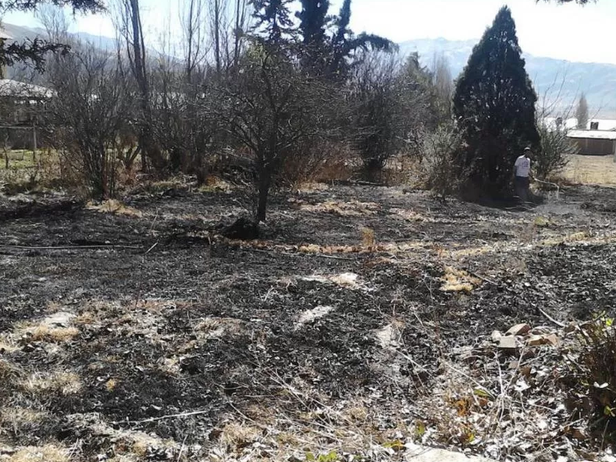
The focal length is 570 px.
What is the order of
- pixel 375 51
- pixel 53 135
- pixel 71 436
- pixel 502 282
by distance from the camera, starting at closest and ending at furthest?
pixel 71 436
pixel 502 282
pixel 53 135
pixel 375 51

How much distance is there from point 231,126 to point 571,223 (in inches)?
255

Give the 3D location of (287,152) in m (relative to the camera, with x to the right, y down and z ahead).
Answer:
(-0.47, -1.78, 13.13)

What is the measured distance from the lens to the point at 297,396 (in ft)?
11.6

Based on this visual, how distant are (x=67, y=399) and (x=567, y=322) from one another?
360 centimetres

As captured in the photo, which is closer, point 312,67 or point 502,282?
point 502,282

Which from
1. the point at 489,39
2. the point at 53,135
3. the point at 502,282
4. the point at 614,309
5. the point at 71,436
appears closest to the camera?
the point at 71,436

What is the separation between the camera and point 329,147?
631 inches

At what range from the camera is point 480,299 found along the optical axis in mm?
5147

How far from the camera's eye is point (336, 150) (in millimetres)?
16677

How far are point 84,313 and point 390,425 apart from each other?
9.39 feet

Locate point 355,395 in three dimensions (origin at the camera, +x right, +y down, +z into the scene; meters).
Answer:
(0.30, 1.04, 3.62)

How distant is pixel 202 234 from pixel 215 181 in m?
6.16

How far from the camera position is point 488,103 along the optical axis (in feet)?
48.9

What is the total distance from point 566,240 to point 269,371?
515 centimetres

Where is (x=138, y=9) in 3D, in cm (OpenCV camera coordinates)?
(-539, -701, 1825)

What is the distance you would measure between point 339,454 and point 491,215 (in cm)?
976

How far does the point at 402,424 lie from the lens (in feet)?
10.6

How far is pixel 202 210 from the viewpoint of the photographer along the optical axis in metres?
10.6

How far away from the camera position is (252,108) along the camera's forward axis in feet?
28.3

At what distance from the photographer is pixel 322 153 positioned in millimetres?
15494

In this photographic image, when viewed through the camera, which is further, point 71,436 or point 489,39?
point 489,39

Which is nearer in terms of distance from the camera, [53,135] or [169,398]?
[169,398]
